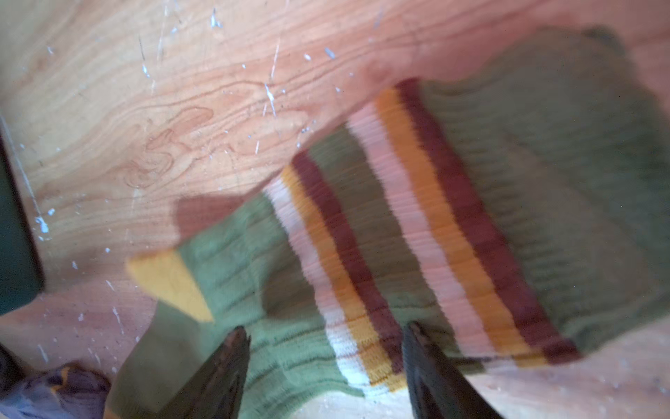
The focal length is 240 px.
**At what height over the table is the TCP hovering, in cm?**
Approx. 1.7 centimetres

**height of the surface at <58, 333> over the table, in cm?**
Approx. 0.0 centimetres

